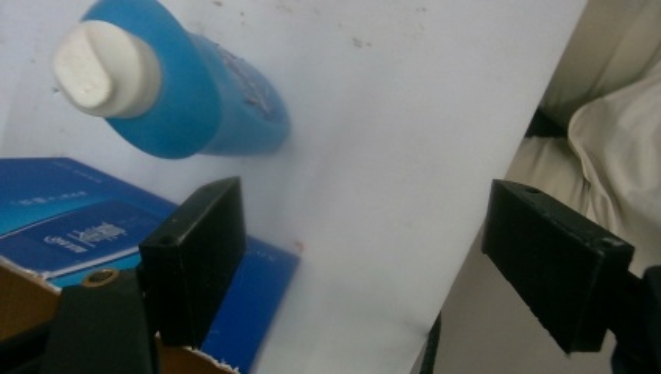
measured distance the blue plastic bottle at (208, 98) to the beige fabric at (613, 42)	480 millimetres
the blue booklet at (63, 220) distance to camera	212 millimetres
